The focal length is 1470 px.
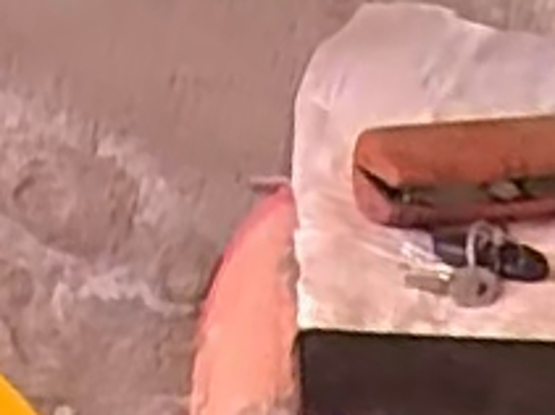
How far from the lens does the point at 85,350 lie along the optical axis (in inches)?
36.04

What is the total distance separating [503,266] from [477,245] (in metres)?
0.017

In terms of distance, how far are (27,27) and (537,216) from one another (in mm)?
302

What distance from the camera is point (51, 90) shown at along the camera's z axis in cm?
85.0

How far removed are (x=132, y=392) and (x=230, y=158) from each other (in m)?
0.167

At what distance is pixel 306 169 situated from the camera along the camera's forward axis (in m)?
0.828

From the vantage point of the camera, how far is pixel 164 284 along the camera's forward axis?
35.37 inches

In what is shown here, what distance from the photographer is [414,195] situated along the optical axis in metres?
0.739

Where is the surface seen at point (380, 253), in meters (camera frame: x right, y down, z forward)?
(0.050, 0.022, 0.711)

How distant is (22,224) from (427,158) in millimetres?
269

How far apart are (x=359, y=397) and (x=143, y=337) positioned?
0.320 metres

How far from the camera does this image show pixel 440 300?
678 mm

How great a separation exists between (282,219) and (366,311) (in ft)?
0.414

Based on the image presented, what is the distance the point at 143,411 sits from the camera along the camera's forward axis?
3.052 feet

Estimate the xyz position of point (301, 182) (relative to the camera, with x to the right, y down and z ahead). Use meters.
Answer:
(0.013, -0.014, 0.824)

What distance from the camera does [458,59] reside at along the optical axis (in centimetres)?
82.8

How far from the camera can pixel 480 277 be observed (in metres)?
0.692

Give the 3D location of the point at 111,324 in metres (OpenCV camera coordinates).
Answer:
(-0.102, 0.072, 0.909)
